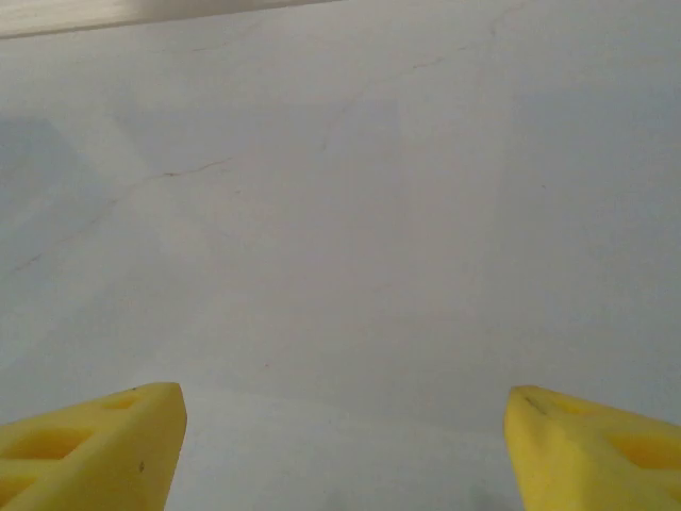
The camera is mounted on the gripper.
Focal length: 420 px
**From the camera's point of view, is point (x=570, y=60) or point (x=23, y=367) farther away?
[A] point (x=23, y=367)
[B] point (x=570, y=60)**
[B]

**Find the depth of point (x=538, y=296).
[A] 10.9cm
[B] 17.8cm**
[B]

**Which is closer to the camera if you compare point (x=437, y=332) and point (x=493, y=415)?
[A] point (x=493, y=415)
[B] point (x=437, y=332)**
[A]

